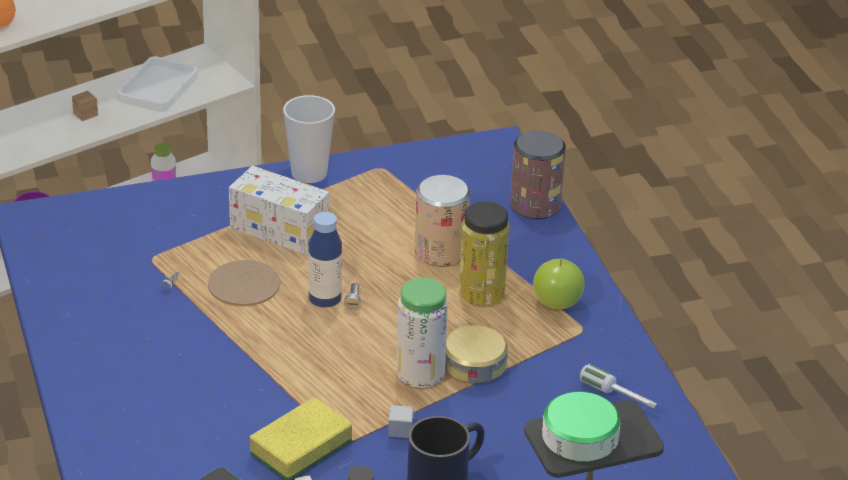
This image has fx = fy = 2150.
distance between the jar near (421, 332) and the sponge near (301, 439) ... 0.21 metres.
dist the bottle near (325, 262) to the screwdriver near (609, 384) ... 0.41 metres.
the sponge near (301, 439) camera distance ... 2.65 metres.
